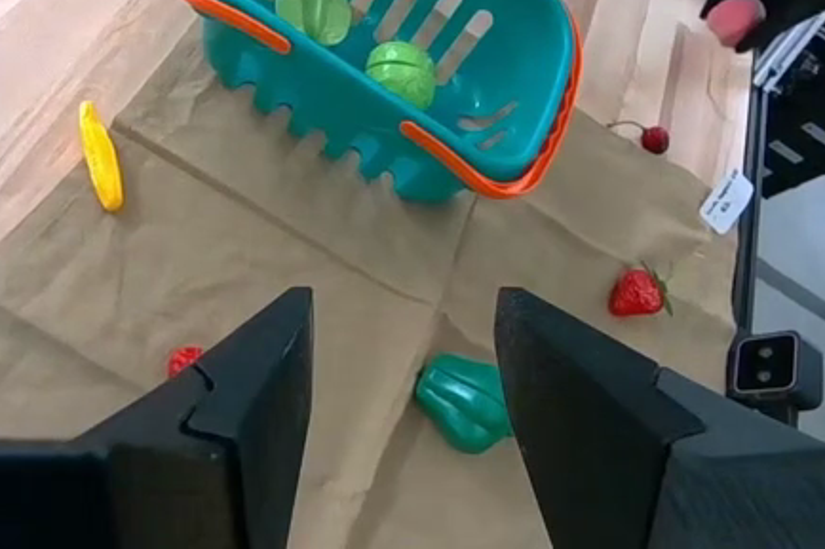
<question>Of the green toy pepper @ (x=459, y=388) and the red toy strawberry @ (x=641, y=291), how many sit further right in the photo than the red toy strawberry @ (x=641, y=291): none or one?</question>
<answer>none</answer>
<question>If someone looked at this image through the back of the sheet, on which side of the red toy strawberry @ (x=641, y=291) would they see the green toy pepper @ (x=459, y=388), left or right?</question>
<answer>right</answer>
